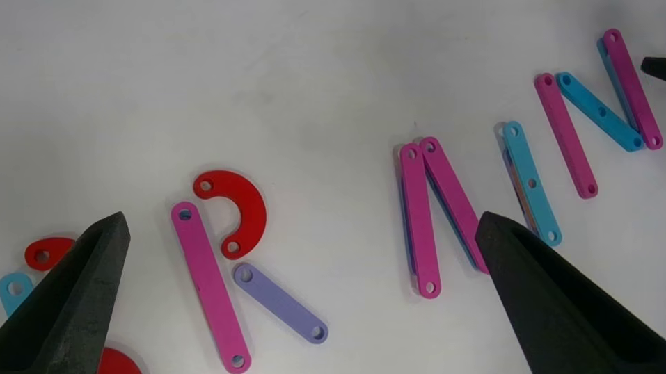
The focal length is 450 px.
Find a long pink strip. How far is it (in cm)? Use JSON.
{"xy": [410, 153], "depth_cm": 37.8}
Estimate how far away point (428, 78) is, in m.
0.40
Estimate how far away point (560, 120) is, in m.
0.42
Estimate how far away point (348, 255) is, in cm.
36.4
